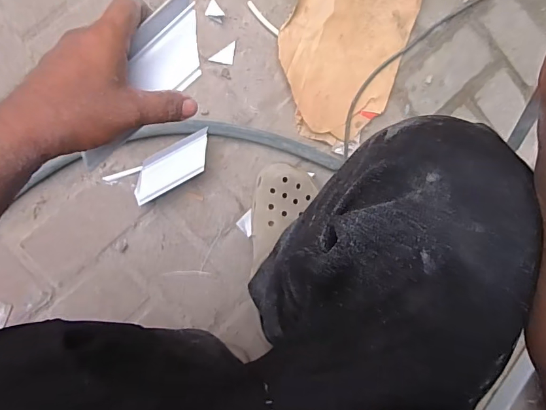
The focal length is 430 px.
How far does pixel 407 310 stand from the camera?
30.9cm

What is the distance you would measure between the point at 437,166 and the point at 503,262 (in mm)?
75

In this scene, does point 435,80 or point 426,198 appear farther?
point 435,80

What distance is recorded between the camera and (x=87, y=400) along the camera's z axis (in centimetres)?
32.6

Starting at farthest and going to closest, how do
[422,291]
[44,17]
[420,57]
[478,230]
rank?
[420,57] > [44,17] > [422,291] > [478,230]

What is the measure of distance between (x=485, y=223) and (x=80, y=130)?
0.273 metres

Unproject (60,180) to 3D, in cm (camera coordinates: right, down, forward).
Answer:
(-33.1, -3.8, 68.0)

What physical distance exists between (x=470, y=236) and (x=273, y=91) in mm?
512

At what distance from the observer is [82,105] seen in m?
0.302

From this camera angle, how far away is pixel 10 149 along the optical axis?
0.903ft

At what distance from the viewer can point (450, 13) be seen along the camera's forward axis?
0.760 m

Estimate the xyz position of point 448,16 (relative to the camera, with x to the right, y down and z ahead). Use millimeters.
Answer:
(308, -331, 758)

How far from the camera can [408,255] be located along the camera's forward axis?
0.288 m

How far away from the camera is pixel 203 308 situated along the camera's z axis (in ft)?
2.369

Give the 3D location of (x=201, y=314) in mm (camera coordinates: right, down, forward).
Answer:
(-118, 181, 721)

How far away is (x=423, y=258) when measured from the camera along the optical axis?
28.3 centimetres

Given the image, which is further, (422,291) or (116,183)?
(116,183)

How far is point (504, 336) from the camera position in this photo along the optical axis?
13.24 inches

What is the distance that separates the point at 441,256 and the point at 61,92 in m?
0.275

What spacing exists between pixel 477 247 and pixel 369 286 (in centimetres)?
8.2

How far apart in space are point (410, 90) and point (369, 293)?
21.10 inches

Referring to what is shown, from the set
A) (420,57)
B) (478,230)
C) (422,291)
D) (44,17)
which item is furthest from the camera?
(420,57)
